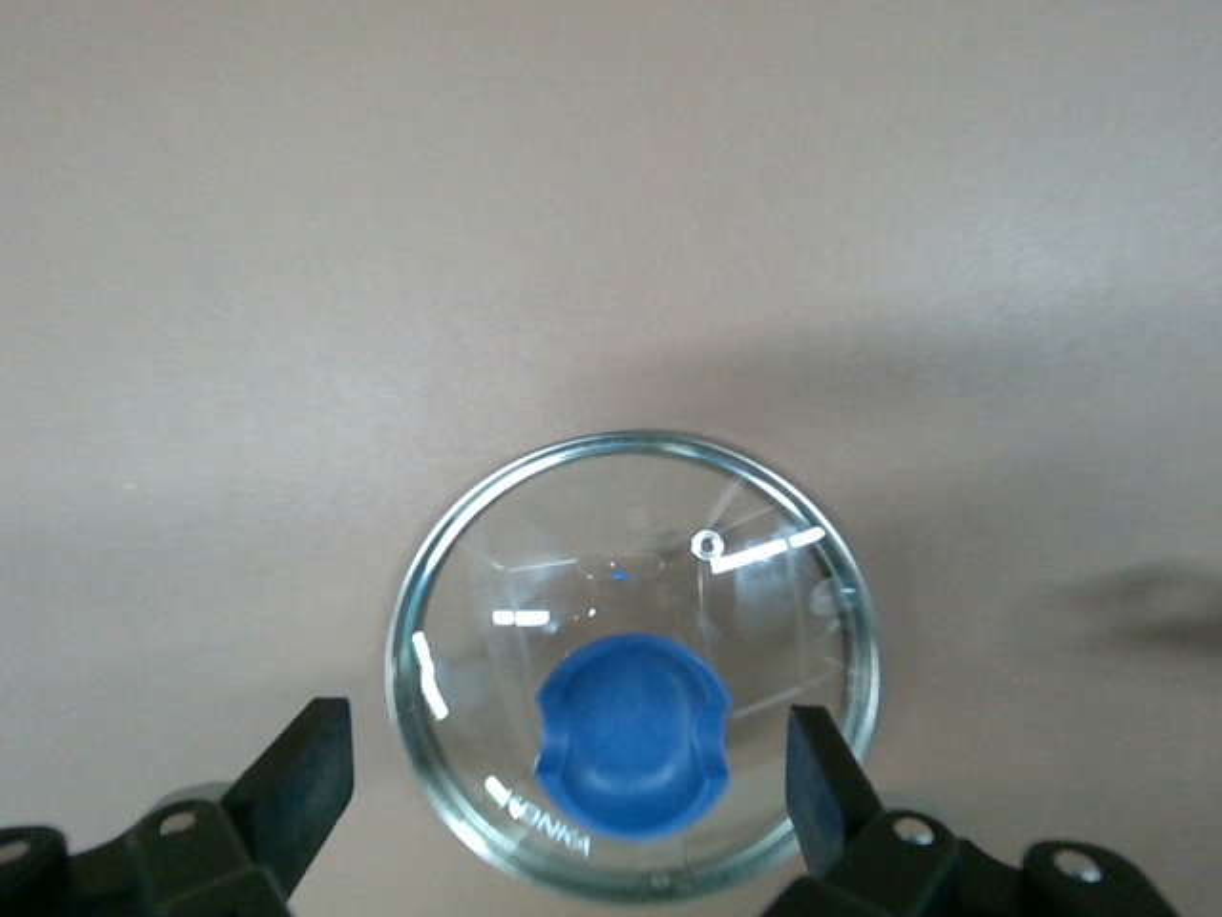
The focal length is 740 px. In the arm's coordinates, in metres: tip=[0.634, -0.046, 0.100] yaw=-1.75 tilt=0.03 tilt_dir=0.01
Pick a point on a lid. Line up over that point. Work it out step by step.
Lid: at (617, 616)
Where the gripper would land: (582, 676)
Offset right in the picture ≈ 0.010 m
Offset up in the picture ≈ 0.003 m
Picture right, in the arm's axes = (cos(yaw), sin(yaw)) = (cos(-1.75), sin(-1.75)) = (-0.178, -0.984)
Picture up, in the arm's axes = (-sin(yaw), cos(yaw)) = (0.984, -0.178)
Move = offset right × picture right + offset up × picture up = 0.010 × (-0.178, -0.984) + 0.003 × (0.984, -0.178) = (0.001, -0.010) m
New position = tip + move = (0.634, -0.046) + (0.001, -0.010) = (0.635, -0.056) m
Distance to move = √(0.001² + (-0.010)²) = 0.010 m
Lined up already (within 0.02 m)? 0.010 < 0.02, so yes
